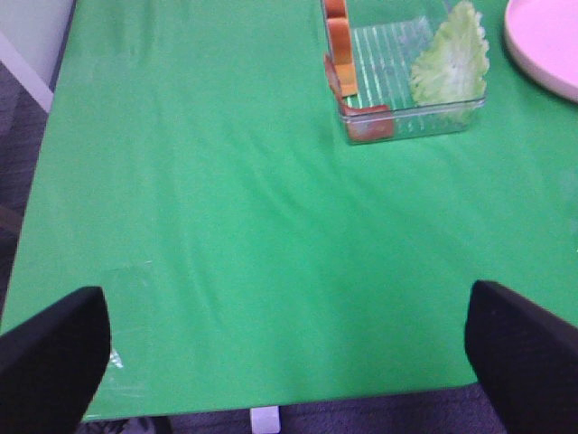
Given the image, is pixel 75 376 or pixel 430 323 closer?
pixel 75 376

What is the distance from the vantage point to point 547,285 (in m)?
0.359

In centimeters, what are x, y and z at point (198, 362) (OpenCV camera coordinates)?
(-7.2, 13.3, 36.1)

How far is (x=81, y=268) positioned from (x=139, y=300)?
6.8 centimetres

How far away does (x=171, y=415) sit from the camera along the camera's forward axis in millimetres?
352

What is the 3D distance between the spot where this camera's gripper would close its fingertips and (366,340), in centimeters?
25.5

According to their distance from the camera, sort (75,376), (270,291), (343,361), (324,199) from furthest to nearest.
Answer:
(324,199) → (270,291) → (343,361) → (75,376)

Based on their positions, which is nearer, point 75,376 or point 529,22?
point 75,376

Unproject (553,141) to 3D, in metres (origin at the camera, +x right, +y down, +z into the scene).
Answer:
(0.251, -0.052, 0.424)

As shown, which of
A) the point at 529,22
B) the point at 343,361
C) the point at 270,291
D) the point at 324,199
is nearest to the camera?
the point at 343,361

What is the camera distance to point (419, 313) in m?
0.359

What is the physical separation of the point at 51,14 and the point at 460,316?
1.926 feet

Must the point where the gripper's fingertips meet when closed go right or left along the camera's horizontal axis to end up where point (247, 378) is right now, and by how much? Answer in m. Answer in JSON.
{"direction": "left", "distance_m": 0.032}

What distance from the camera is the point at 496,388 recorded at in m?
0.108

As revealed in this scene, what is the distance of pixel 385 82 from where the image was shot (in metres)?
0.485

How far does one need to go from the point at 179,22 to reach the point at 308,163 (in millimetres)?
281

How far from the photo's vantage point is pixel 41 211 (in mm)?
450

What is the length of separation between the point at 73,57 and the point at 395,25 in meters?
0.395

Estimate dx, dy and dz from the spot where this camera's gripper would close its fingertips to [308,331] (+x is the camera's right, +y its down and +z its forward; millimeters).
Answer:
(17, 77, 242)

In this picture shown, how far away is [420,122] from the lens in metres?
0.424

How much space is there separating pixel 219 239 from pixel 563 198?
30.7 cm

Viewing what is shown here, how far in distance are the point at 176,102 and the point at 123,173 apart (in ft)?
0.334

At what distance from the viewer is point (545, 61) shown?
0.463 meters

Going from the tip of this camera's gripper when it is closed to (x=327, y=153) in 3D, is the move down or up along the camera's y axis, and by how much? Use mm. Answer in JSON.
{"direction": "up", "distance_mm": 76}

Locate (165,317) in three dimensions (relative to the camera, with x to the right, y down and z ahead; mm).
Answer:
(-104, 103, 382)

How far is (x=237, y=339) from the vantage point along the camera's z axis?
14.40 inches

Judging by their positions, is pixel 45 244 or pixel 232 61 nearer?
pixel 45 244
